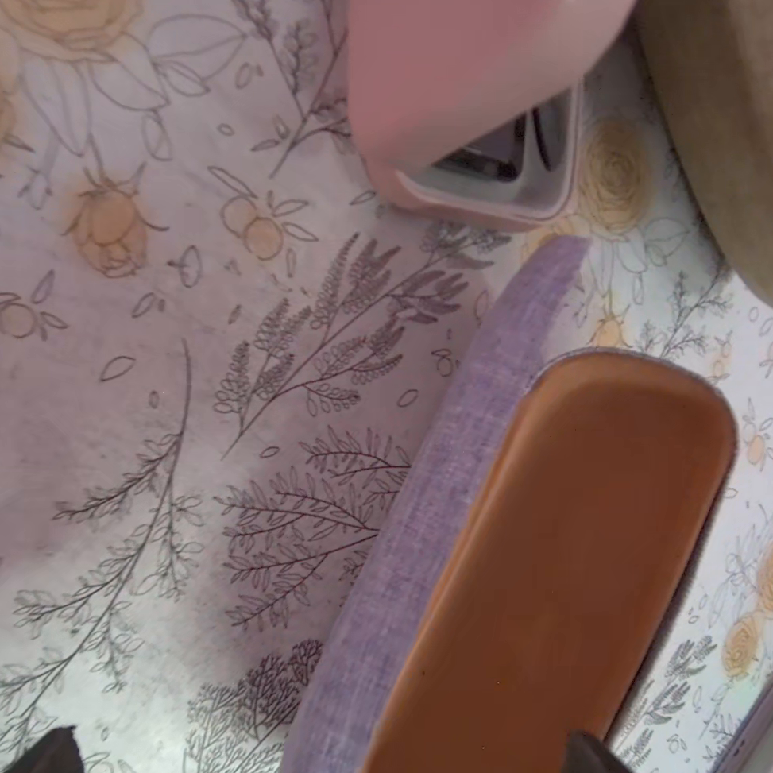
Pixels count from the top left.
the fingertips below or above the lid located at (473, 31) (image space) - below
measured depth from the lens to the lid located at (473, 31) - 10.1 cm
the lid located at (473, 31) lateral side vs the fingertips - right
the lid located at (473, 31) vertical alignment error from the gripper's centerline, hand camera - up by 10.8 cm
